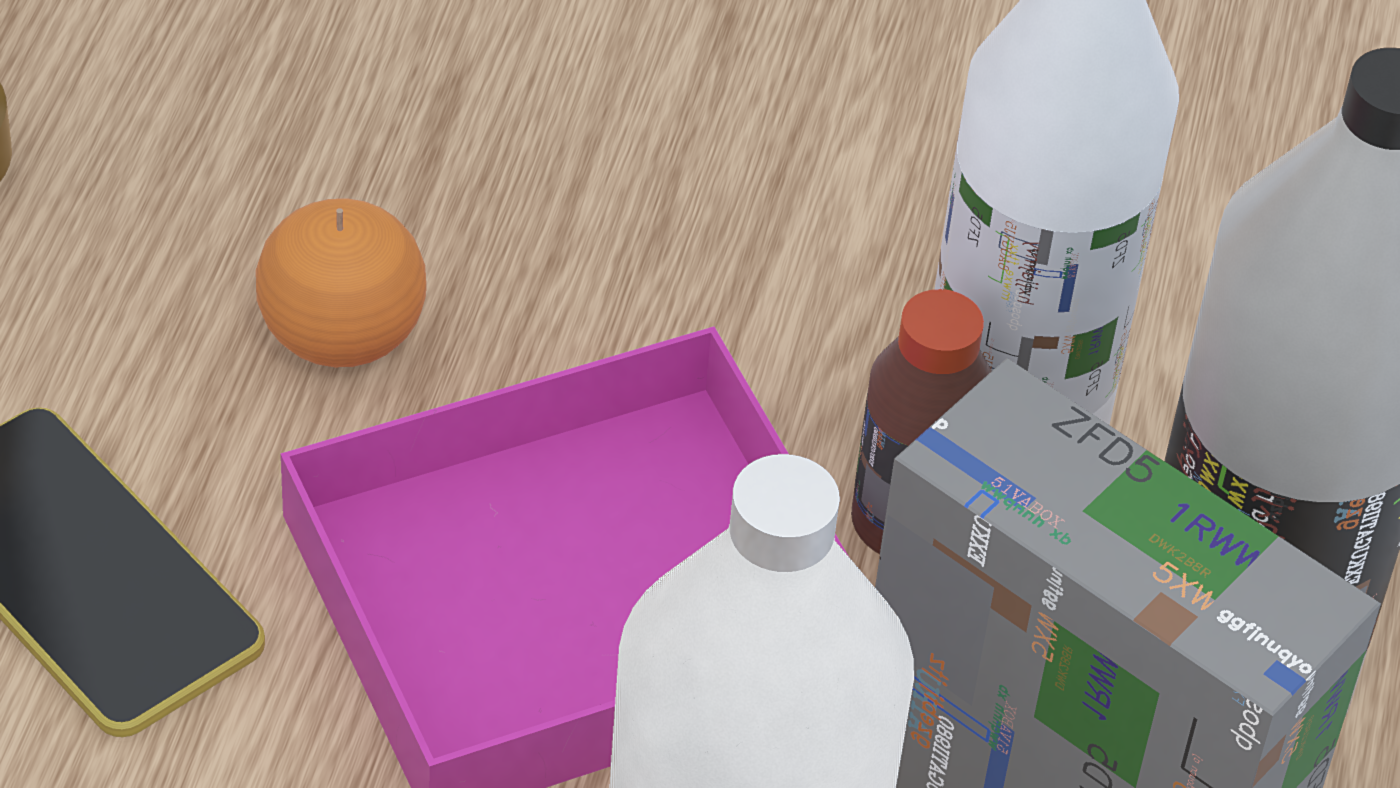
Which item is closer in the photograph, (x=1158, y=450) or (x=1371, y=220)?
(x=1371, y=220)

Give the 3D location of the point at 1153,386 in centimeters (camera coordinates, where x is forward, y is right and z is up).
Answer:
(152.4, 18.1, 0.3)

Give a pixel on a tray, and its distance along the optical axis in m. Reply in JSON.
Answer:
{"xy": [519, 550], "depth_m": 1.447}

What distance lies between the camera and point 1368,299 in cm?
122.2

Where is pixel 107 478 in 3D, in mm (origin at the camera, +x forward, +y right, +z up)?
(1452, -226, -32)

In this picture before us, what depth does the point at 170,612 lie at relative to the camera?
141.2cm

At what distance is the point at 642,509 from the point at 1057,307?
0.183 m

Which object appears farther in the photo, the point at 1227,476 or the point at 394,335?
the point at 394,335

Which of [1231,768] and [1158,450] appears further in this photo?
[1158,450]

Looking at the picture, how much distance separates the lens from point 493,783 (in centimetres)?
136.4

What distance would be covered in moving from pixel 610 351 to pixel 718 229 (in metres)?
0.081

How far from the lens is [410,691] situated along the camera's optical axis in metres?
1.401

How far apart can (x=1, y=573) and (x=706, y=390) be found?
0.933 feet

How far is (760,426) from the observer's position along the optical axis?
57.28 inches

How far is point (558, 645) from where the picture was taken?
1.419 metres

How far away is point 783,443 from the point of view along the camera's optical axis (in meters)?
1.493

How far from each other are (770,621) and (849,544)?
0.380 m

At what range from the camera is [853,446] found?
1494mm
